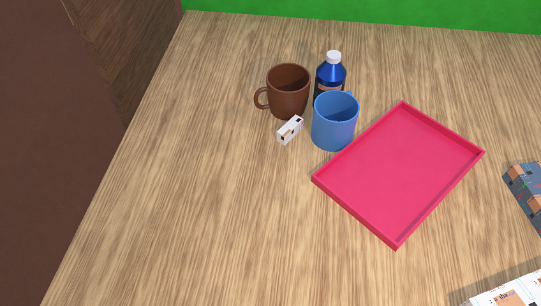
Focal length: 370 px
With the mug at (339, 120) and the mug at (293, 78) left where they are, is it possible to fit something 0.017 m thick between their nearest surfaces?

yep

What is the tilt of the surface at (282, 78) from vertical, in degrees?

3

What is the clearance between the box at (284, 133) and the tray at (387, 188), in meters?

0.101

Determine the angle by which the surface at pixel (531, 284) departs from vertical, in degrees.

90

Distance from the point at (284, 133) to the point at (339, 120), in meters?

0.141

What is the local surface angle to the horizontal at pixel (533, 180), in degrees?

0

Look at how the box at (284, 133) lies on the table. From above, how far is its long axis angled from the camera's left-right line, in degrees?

50

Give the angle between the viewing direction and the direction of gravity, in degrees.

37

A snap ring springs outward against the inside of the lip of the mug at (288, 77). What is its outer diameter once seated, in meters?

0.089

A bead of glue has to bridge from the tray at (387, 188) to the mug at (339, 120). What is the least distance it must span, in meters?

0.005

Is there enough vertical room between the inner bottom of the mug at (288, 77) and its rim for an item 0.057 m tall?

yep

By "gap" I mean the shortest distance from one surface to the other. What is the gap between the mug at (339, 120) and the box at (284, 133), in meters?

0.020

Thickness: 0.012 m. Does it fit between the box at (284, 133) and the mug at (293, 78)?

nope

